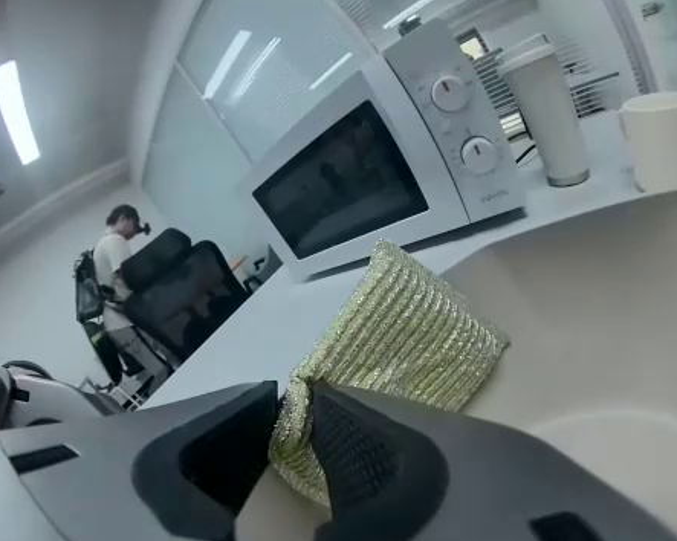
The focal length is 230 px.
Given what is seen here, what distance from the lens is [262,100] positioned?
121.1 centimetres

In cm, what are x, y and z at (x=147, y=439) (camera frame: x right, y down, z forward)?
(-4.9, 4.7, 4.1)

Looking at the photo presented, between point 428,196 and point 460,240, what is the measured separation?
77 millimetres

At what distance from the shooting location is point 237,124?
138.3 centimetres

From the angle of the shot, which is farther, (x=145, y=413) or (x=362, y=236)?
(x=362, y=236)

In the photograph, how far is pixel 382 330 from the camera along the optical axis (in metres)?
0.12

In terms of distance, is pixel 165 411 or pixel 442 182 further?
pixel 442 182

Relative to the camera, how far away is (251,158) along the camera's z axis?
151.7 centimetres

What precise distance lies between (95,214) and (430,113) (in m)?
3.54

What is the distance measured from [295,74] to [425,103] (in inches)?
49.13

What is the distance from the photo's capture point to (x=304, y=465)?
94mm

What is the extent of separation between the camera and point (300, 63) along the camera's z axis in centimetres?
99.8

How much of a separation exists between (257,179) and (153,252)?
0.83 m

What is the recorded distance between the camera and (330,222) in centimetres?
39.7

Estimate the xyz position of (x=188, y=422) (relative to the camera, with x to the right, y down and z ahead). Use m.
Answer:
(-0.044, 0.048, 0.055)

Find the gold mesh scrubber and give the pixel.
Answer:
(411, 326)

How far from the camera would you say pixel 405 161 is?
11.46 inches
